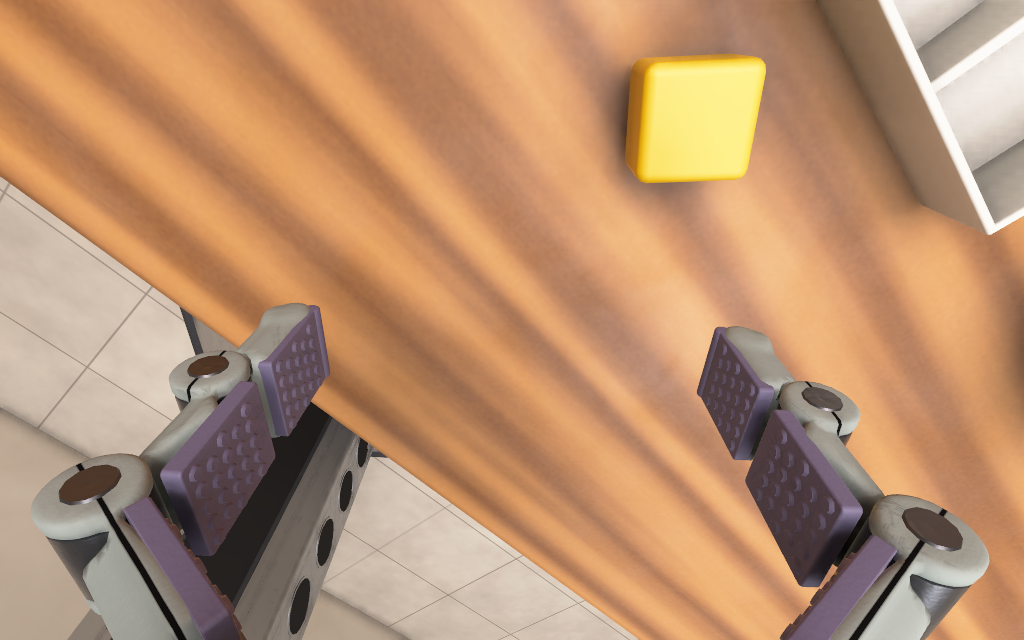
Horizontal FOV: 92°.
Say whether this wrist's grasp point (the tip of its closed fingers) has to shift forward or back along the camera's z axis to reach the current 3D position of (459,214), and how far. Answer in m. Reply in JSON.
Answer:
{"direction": "forward", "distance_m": 0.058}

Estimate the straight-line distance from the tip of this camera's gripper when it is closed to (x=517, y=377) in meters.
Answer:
0.100

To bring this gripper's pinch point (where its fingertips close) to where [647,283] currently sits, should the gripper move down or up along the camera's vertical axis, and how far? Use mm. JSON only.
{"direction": "up", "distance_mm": 23}

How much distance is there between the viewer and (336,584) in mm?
1603

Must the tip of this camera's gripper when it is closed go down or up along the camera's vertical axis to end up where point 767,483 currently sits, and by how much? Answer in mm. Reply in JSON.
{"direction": "down", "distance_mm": 27}

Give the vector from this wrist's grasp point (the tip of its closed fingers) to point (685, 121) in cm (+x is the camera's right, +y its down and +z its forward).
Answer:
(5.2, -6.8, 1.2)

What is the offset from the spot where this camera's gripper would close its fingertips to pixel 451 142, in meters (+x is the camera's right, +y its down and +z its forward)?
(-0.023, -0.074, 0.044)

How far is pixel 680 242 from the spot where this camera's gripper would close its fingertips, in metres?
0.099

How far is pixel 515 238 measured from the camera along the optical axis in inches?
7.96

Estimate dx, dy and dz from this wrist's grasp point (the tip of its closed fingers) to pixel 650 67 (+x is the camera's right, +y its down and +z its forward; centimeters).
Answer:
(4.0, -8.2, 0.6)

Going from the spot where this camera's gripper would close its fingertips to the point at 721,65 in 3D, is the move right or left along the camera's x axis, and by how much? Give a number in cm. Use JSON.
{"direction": "right", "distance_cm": 6.0}

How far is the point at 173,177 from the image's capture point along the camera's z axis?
19.4 centimetres

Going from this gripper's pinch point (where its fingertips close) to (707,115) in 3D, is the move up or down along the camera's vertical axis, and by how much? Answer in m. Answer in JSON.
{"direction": "up", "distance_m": 0.070}

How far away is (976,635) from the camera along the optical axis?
33.4 centimetres

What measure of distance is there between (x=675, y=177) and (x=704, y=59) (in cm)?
3.4

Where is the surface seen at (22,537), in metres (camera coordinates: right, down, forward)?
(-1.136, 0.505, 1.152)

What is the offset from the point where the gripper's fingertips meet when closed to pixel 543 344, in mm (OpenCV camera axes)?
(13, 3, 88)

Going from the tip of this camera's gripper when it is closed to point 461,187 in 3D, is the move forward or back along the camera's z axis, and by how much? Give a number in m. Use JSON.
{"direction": "forward", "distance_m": 0.052}

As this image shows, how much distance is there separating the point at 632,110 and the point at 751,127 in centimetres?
3.7

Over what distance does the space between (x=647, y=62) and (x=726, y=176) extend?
43mm
